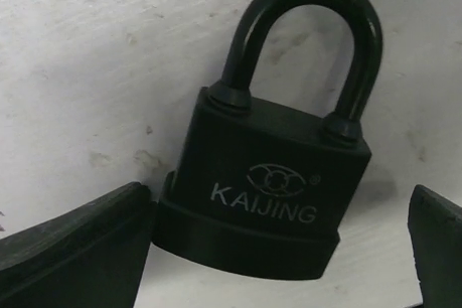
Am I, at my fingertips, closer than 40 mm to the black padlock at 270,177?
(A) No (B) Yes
B

